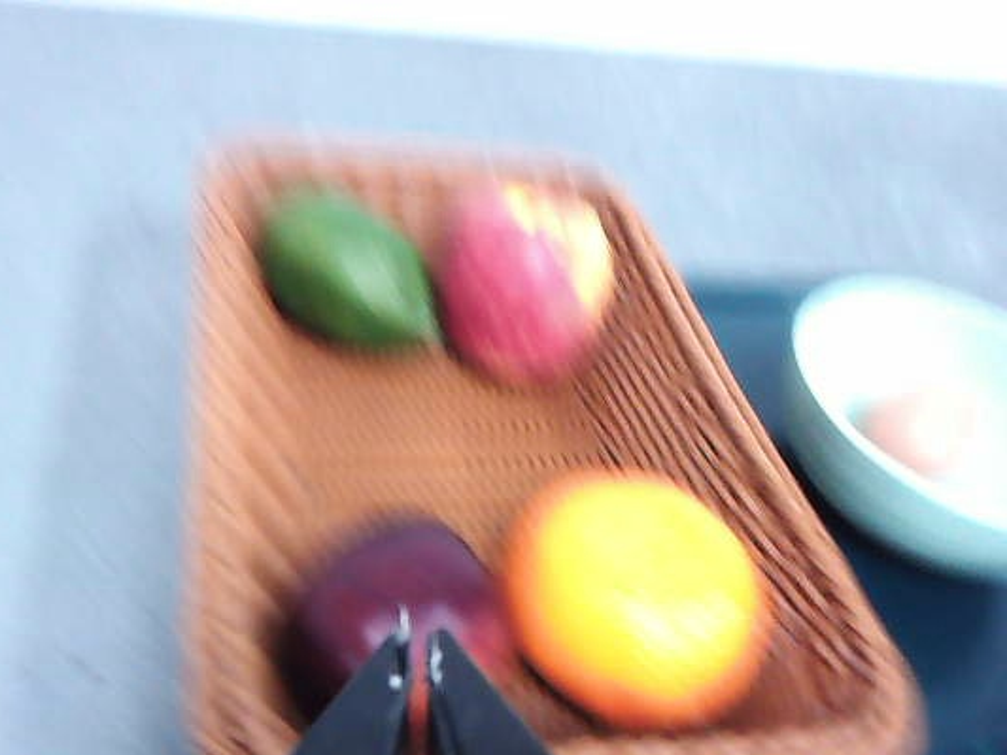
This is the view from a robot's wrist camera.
If the robot turned its wrist camera as little as possible so that the basket at (320, 438) just slipped out of view, would it turn left or right? right
Suppose the green fruit at (346, 274) gets nudged to the right in the picture; would it end up more centred? yes
